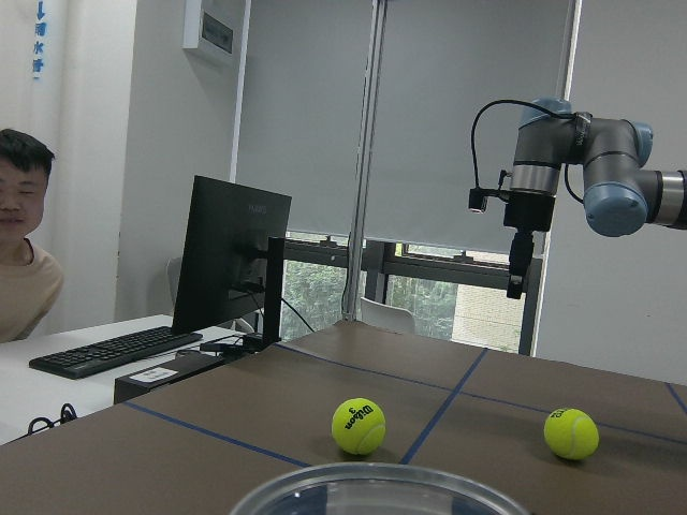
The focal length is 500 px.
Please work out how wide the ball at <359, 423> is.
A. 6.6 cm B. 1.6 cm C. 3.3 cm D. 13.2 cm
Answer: A.
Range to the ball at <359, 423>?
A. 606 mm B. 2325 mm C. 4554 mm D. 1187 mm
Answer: A.
